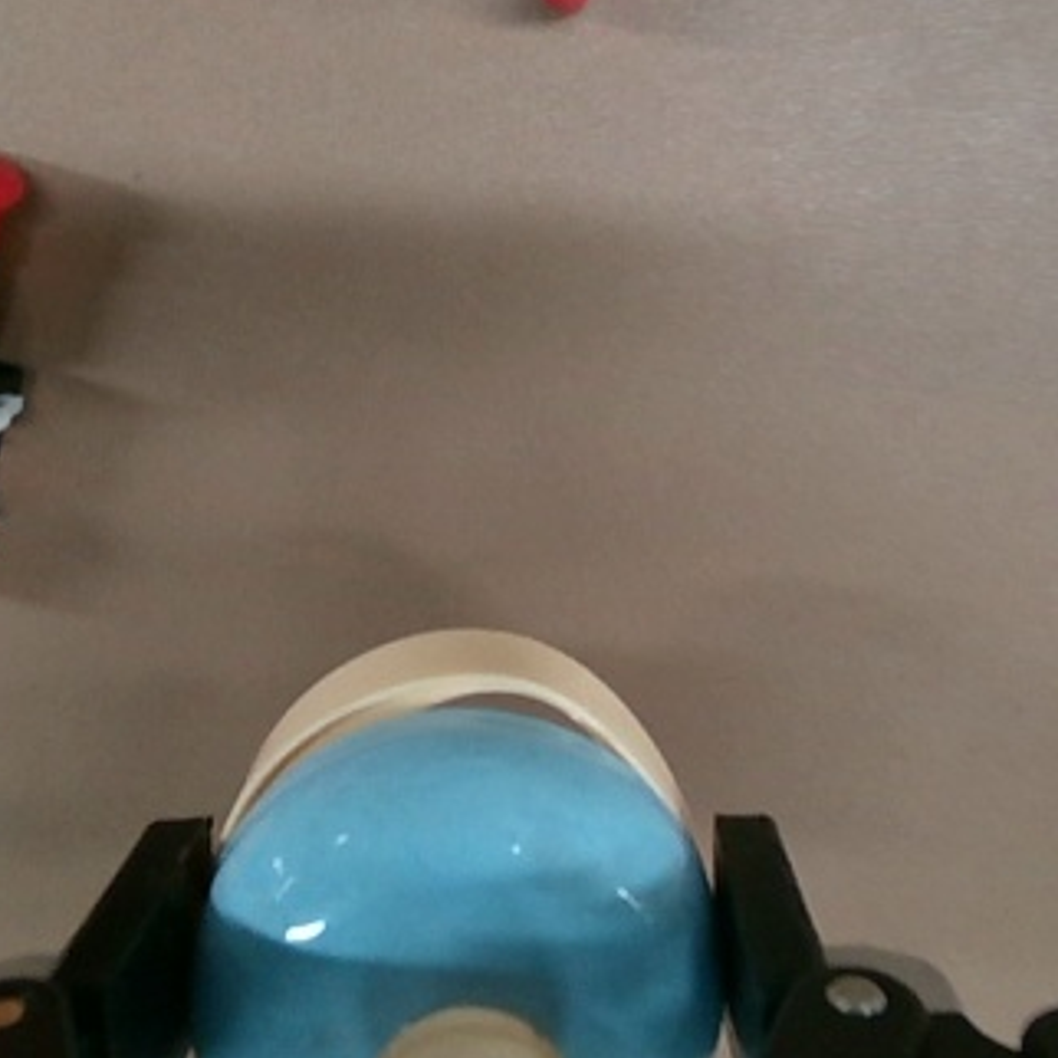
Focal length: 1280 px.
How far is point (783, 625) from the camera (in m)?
0.218
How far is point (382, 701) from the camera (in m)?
0.146
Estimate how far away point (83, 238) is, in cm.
21.4
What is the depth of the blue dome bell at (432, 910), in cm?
13.4
